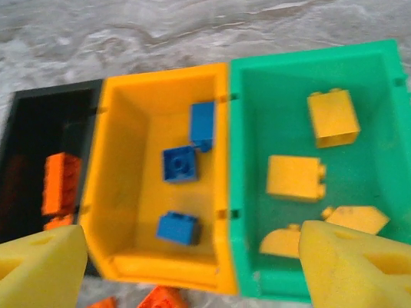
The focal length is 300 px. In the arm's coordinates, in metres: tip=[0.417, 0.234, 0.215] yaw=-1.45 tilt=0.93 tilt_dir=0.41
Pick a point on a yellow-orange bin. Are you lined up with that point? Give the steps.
Yellow-orange bin: pixel (123, 193)
Going straight down, the gripper lands at: (265, 252)
Gap right in the picture: about -0.126 m
Gap up in the picture: about 0.055 m
Picture right, in the arm's axes = (cos(yaw), sin(yaw)) = (cos(-1.45), sin(-1.45)) = (0.121, -0.993)
Picture up, in the arm's axes = (-sin(yaw), cos(yaw)) = (0.993, 0.121)
Move = gap right * picture right + gap up * picture up = -0.126 * (0.121, -0.993) + 0.055 * (0.993, 0.121) = (0.039, 0.132) m
Goal = tip + move = (0.417, 0.234) + (0.039, 0.132) = (0.456, 0.366) m
Length of the move = sqrt(0.039^2 + 0.132^2) = 0.138 m
Lined up (within 0.02 m)? 0.138 >= 0.02, so no
